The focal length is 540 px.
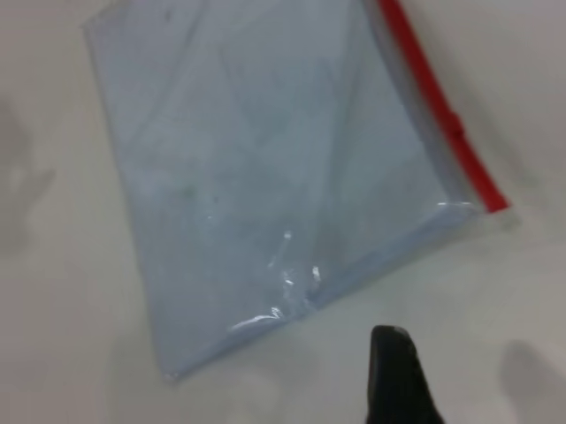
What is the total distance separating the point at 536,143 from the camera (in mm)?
262

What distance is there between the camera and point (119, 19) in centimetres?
42.9

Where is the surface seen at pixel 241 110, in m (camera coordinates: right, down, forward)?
(-0.023, -0.068, 0.347)

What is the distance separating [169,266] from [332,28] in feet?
0.59

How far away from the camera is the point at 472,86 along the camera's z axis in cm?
28.1

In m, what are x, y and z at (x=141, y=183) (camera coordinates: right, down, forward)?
(-0.096, -0.024, 0.380)

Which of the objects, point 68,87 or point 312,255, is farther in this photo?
point 68,87

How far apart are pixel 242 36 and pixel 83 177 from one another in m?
0.16

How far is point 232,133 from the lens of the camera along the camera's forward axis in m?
0.35

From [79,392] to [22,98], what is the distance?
0.26 meters

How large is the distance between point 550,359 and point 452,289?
0.167ft

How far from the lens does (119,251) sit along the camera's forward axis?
0.38 metres

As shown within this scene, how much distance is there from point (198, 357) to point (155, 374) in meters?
0.03

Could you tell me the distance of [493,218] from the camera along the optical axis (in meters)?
0.26

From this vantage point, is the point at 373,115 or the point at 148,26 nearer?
the point at 373,115

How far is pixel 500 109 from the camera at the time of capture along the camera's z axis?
0.27 m

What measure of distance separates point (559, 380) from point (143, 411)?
23.2 centimetres

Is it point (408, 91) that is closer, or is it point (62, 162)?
point (408, 91)

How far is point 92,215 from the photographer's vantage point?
0.40 meters

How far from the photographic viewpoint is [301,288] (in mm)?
301

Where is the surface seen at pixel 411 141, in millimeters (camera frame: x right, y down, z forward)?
(71, -40, 288)
